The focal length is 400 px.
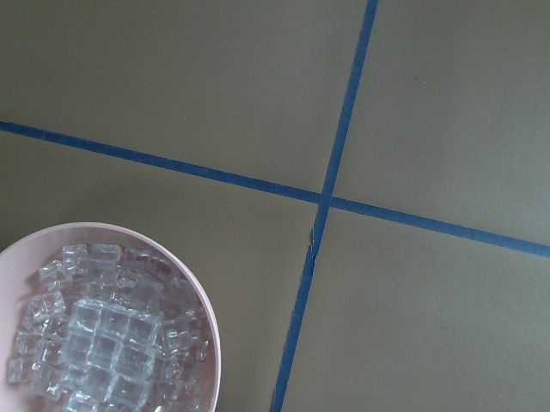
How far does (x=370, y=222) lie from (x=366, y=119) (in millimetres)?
99

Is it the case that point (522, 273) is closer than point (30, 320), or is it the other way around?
point (30, 320)

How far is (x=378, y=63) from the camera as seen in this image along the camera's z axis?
38.6 cm

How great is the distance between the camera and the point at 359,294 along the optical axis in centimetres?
36.7

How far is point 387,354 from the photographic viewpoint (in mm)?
361

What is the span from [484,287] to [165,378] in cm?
28.9

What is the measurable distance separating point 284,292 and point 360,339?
3.21 inches

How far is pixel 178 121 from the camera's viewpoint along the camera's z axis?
0.39 metres

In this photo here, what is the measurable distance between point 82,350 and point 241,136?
0.23m

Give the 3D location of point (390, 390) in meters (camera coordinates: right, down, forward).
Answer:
(0.103, 0.168, 0.358)

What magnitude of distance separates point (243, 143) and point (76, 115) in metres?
0.17

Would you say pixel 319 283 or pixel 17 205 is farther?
pixel 17 205

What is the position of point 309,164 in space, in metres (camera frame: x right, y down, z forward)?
(0.032, -0.039, 0.382)

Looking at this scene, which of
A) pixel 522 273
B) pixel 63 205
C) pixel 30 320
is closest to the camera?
pixel 30 320

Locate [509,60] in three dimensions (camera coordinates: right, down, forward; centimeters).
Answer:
(22.3, -13.8, 37.8)

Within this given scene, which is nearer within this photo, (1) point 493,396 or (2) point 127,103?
(1) point 493,396

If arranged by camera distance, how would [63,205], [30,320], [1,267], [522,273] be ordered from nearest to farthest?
1. [1,267]
2. [30,320]
3. [522,273]
4. [63,205]

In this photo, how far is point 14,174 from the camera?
0.40 metres

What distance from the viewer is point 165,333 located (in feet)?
1.05

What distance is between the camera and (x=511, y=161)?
1.213ft

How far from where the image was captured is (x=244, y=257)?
37.7 cm

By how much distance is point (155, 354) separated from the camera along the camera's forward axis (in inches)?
12.57

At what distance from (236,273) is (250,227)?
0.04 meters
